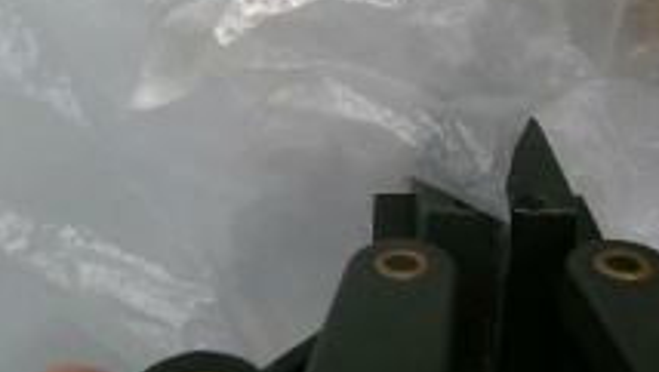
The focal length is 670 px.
How far is the spot at pixel (623, 66) located from the spot at pixel (635, 47), in cm? Tell me briefly.
Best guess: 0.6cm.
Calculate the distance from the spot at pixel (152, 348) to the spot at pixel (423, 232). (Unit: cm) Tell me briefly.
About 6.6cm, straight-line.
Which is closer to where the photo was taken from, the spot at pixel (423, 232) or the spot at pixel (623, 66)? Tell me briefly.
The spot at pixel (423, 232) is nearer.
What's the range from the camera to the spot at pixel (509, 139), in cm? Tell me briefly.
9.9cm.
Estimate the camera's range to the spot at pixel (152, 348). (Unit: cm) Tell me briefly.
12.7cm or so.
